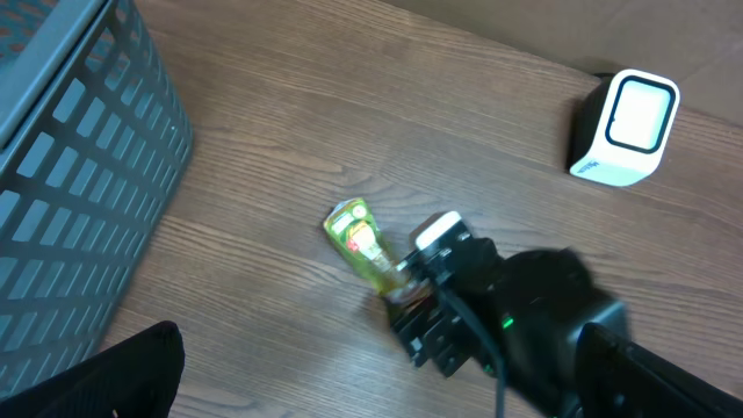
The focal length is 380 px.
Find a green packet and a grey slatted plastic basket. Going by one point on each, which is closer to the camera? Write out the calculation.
Green packet: pixel (350, 224), depth ≈ 40.4 cm
Grey slatted plastic basket: pixel (96, 134), depth ≈ 25.3 cm
Depths: 25.3 < 40.4
Closer: grey slatted plastic basket
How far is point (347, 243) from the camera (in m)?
0.403
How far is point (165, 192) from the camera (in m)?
0.393
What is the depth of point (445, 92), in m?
0.512
